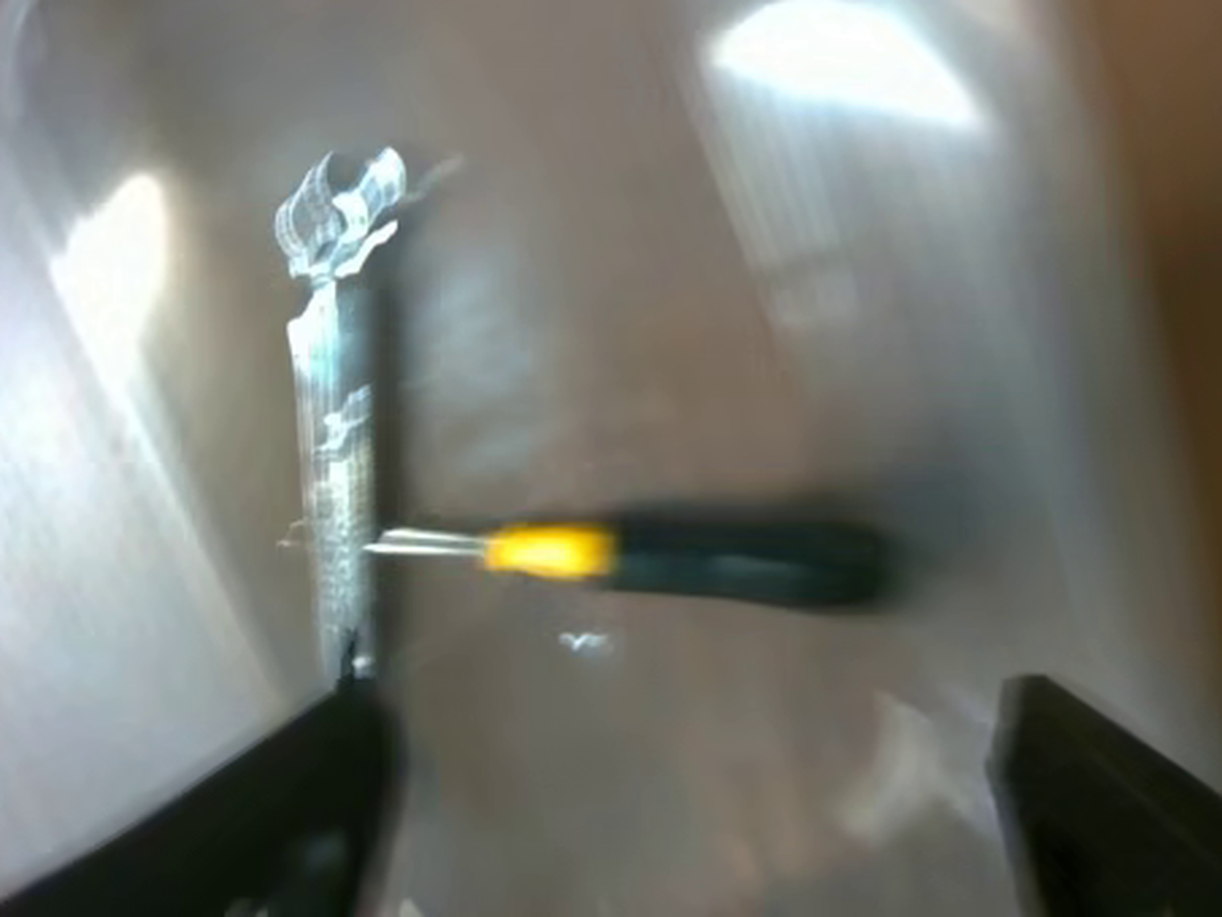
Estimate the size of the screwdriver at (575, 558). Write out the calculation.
Physical size ~ 14.0 cm
Opposite edges: (371, 553), (887, 567)
Apparent size = sqrt((887 - 371)**2 + (567 - 553)**2) = 516 px
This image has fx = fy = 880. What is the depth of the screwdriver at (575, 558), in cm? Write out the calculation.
Depth = focal length * physical size / apparent size = 880 * 14.0 / 516 = 23.9 cm
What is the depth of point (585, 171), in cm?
22.7
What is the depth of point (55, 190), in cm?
21.1
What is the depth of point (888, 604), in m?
0.254
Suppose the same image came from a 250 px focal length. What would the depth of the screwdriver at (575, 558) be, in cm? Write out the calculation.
Depth = focal length * physical size / apparent size = 250 * 14.0 / 516 = 6.8 cm
